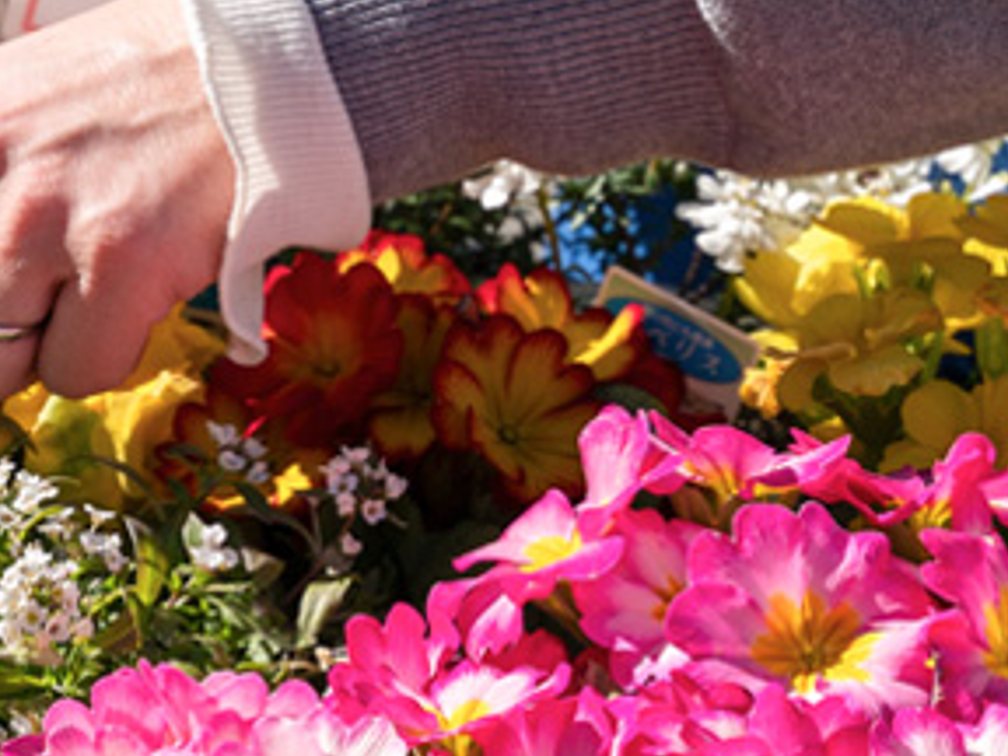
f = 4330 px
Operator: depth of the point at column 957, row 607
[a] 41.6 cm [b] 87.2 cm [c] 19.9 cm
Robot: b
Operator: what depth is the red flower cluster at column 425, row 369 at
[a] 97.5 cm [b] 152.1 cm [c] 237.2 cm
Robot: a
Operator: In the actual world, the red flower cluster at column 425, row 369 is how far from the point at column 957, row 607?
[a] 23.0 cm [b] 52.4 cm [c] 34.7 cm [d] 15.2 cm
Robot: d
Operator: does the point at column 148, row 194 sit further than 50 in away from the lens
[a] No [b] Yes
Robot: a
